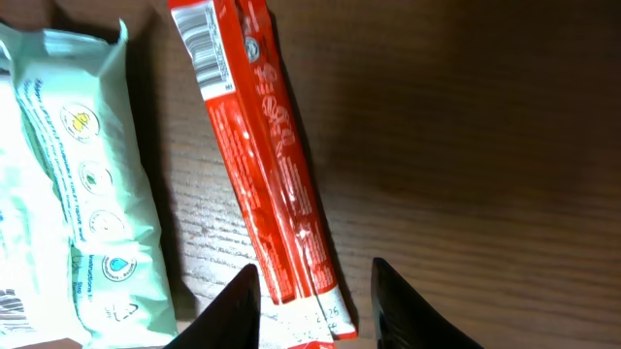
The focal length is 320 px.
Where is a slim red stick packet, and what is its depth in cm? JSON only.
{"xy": [225, 25], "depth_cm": 10.9}
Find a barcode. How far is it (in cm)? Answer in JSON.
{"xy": [195, 17], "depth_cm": 11.0}
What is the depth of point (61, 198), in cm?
11.2
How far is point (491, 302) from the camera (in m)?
0.13
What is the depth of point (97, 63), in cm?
10.1
